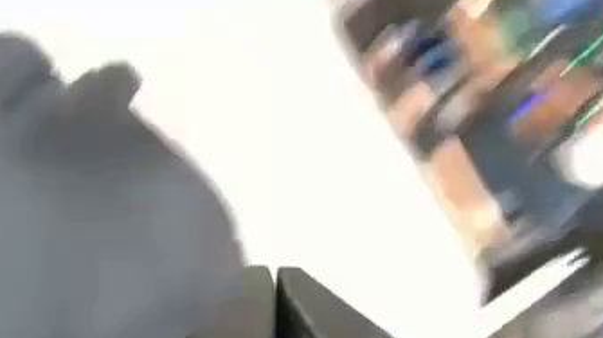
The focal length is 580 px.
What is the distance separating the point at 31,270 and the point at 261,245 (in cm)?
16.4

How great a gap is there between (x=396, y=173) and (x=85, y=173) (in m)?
0.361

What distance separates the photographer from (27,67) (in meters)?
0.284

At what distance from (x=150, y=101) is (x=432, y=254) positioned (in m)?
0.343

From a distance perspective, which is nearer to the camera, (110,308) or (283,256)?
(110,308)

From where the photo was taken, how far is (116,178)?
0.991 ft

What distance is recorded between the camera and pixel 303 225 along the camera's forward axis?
0.423 meters

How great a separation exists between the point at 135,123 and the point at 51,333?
0.445 feet

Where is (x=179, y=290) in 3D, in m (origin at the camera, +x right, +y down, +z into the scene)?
(-0.066, 0.066, 0.307)

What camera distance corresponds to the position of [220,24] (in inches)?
17.32

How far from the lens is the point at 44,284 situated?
245 millimetres

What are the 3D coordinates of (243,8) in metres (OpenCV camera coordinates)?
(-0.048, -0.131, 0.478)

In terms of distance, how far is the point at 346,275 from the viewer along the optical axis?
1.455 ft

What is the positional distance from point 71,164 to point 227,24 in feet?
0.675

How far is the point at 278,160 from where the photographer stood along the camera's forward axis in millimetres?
432

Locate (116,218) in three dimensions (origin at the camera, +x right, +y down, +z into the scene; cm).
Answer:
(-9.6, 2.5, 29.2)

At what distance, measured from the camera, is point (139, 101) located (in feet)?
1.114

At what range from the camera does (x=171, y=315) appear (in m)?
0.297

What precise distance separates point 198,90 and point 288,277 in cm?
30.5

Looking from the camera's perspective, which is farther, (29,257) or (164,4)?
(164,4)

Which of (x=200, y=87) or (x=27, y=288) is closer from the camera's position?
(x=27, y=288)
